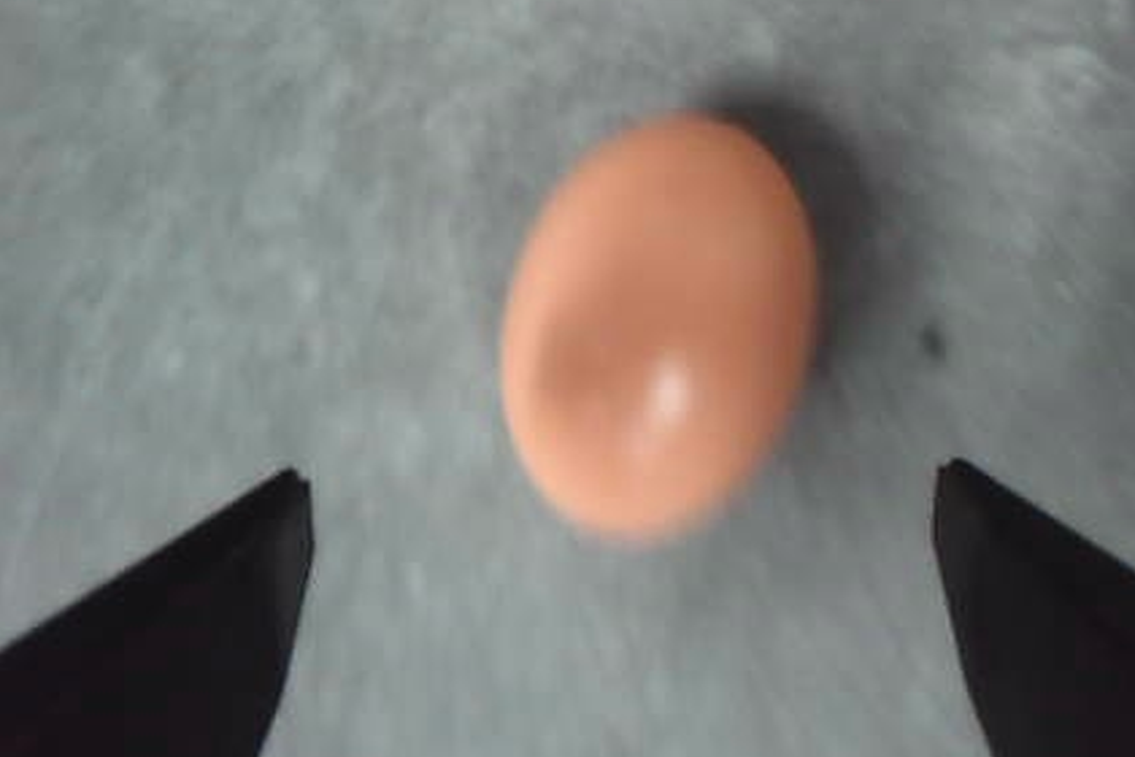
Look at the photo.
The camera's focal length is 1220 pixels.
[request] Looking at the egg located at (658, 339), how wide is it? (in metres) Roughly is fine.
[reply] 0.04 metres
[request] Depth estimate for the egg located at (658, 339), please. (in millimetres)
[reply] 162 millimetres
